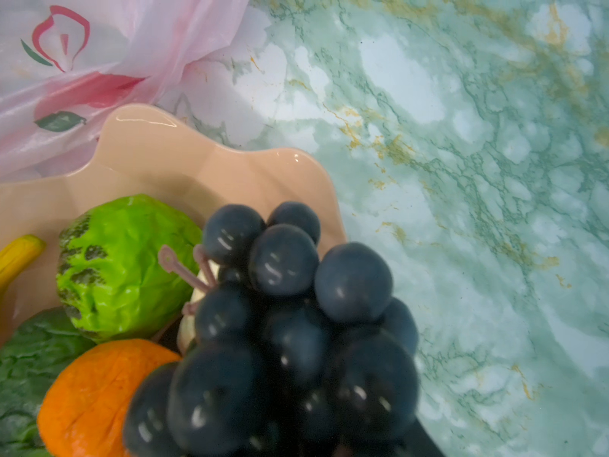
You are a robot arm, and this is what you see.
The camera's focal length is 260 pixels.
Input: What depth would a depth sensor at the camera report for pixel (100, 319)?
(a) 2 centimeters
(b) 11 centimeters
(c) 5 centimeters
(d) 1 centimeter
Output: (b) 11 centimeters
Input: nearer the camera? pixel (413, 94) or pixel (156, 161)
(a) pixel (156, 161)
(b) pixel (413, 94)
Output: (a) pixel (156, 161)
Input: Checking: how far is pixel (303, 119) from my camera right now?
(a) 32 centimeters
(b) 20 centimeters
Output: (b) 20 centimeters
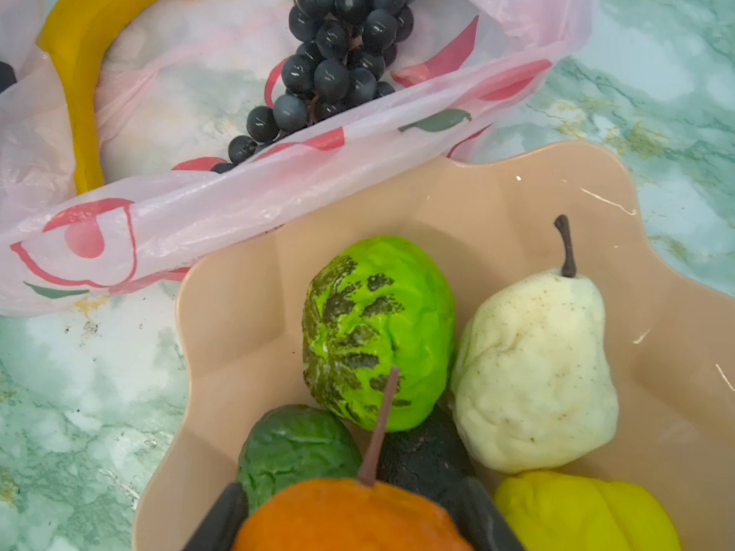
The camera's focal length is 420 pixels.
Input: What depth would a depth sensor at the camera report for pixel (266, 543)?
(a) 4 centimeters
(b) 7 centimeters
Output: (b) 7 centimeters
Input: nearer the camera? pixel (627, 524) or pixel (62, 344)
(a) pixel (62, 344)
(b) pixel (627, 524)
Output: (b) pixel (627, 524)
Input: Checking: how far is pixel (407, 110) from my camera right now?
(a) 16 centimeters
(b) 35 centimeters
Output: (a) 16 centimeters
